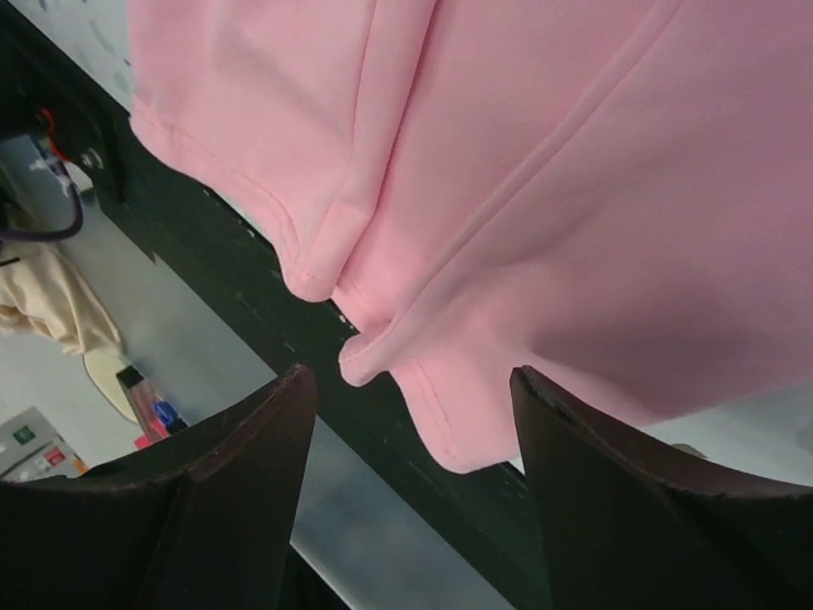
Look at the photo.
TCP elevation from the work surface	41 mm.
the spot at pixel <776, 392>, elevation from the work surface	0 mm.
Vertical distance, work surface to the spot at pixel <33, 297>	51 mm.
